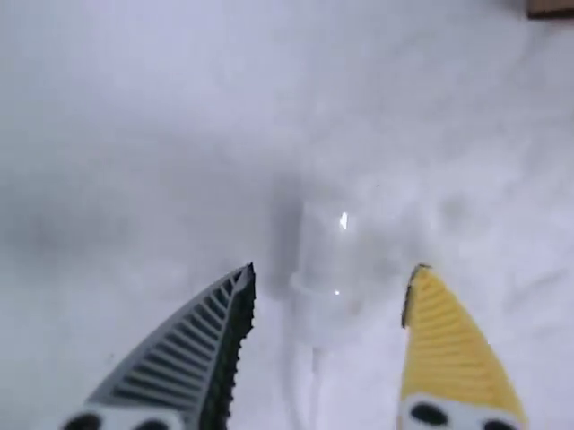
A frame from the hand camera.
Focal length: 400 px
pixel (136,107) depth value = 4.6 inches
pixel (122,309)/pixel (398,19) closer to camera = Pixel (398,19)
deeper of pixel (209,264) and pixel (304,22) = Pixel (209,264)
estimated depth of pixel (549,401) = 6.3 inches
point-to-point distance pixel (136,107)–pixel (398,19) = 3.0 inches
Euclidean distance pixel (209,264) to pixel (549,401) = 5.7 inches
